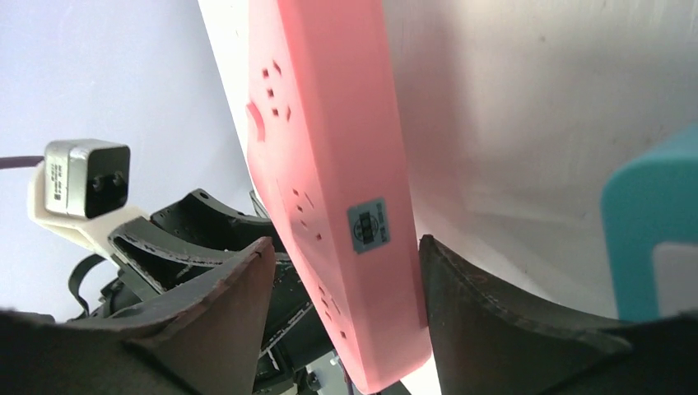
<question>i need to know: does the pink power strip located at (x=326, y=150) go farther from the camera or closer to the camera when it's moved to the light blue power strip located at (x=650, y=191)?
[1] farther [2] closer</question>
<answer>[2] closer</answer>
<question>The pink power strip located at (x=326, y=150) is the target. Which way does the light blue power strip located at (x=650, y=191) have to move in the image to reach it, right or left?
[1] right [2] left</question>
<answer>[2] left</answer>
